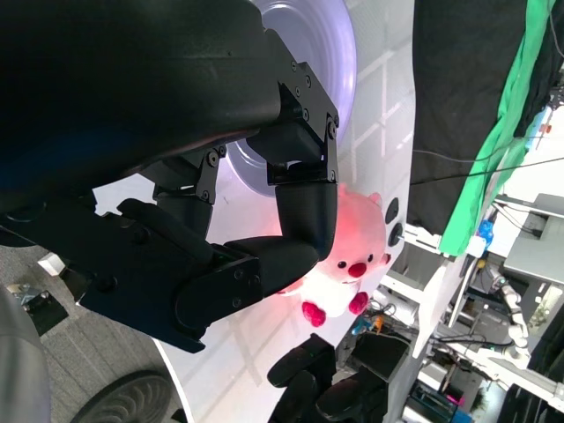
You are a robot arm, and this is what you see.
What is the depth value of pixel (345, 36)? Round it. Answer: 13 inches.
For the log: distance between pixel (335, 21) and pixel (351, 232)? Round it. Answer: 8 inches.
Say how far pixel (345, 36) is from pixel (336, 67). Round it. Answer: 1 inch.
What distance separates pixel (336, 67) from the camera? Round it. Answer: 14 inches.
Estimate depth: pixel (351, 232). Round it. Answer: 14 inches.
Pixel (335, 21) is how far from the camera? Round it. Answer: 13 inches.
